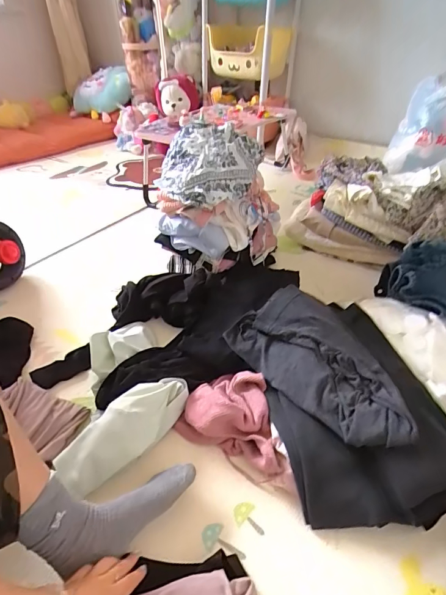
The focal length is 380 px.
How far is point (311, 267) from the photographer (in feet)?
3.756

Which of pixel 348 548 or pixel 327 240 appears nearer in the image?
pixel 348 548

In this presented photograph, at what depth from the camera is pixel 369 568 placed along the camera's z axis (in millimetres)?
522

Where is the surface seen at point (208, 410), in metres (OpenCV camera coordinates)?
(-0.026, 0.200, 0.661)

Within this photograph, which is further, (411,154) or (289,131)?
(289,131)

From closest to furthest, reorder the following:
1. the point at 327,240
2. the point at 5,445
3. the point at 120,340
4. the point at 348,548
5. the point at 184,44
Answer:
the point at 5,445 → the point at 348,548 → the point at 120,340 → the point at 327,240 → the point at 184,44

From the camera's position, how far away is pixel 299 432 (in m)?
0.613

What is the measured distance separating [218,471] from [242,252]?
0.500 metres

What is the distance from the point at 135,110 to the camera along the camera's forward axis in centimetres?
209.8

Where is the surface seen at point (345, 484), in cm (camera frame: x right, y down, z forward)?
(18.2, 27.7, 55.6)

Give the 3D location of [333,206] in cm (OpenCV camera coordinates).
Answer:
(29.0, -24.1, 98.9)

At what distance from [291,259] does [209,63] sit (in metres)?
0.985

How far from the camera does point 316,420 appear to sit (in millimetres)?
609

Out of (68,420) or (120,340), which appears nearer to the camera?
(68,420)

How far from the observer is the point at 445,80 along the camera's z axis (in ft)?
4.110

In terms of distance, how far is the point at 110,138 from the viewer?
223.2 centimetres

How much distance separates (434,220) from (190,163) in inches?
22.87

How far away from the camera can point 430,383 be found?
662 mm

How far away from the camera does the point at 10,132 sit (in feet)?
7.441

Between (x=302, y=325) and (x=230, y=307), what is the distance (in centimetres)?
19.1

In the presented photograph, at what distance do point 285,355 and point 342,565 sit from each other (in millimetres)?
325

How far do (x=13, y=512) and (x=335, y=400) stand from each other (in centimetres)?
46.6

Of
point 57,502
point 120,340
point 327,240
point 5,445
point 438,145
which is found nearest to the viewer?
point 5,445
